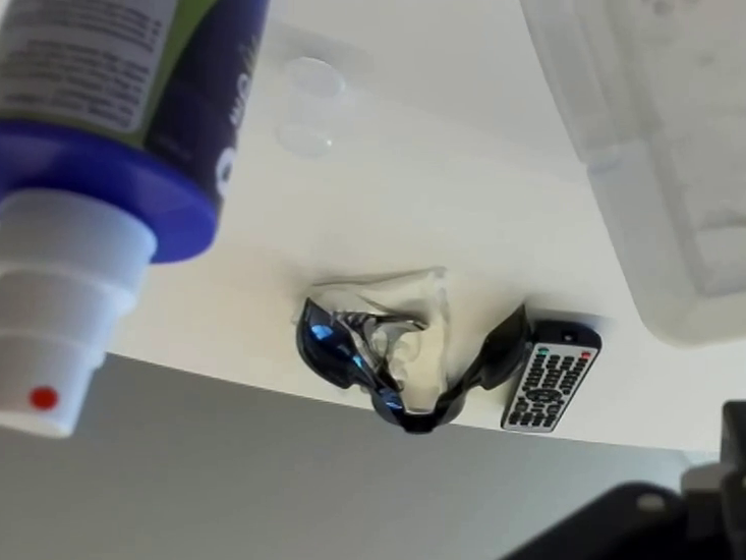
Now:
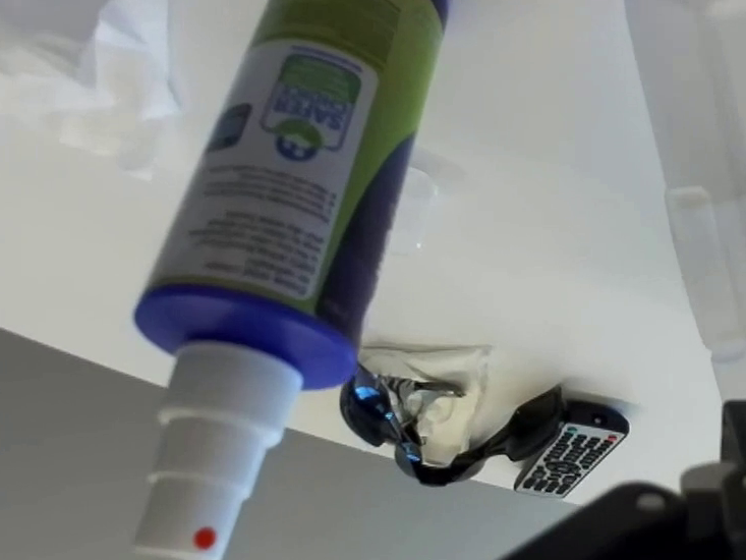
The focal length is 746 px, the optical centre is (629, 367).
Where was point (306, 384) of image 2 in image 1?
[163, 246]
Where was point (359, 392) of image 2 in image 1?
[316, 331]
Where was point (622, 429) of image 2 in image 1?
[594, 344]
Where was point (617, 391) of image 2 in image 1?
[582, 304]
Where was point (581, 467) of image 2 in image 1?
[562, 393]
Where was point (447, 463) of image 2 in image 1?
[430, 409]
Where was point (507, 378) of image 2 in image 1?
[469, 304]
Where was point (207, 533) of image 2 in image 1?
[47, 393]
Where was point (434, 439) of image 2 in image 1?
[410, 382]
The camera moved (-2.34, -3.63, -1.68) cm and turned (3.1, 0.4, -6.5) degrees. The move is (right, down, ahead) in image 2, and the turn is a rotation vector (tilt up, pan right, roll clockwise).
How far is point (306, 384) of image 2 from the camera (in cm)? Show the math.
Match in image 1: (163, 246)
Lens distortion: small
Corrected for the turn = (163, 246) rotated by (-3.1, -0.4, 6.5) degrees = (174, 235)
Disparity in y = 235 - 384 = -149 px
Pixels from centre = 235 - 367 = -132 px
Depth = (focal length · move down - pixels from centre · move ahead) / disparity = (746 · (-3.63) - (-132) · (-1.68)) / (-149) = (-2707.98 - 221.76) / (-149) = -2929.74 / (-149) = 19.7 cm
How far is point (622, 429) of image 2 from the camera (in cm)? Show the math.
Match in image 1: (594, 344)
Lens distortion: small
Corrected for the turn = (594, 344) rotated by (-3.1, -0.4, 6.5) degrees = (589, 380)
Disparity in y = 380 - 429 = -49 px
Pixels from centre = 380 - 367 = 13 px
Depth = (focal length · move down - pixels from centre · move ahead) / disparity = (746 · (-3.63) - 13 · (-1.68)) / (-49) = (-2707.98 - (-21.84)) / (-49) = -2686.14 / (-49) = 54.8 cm
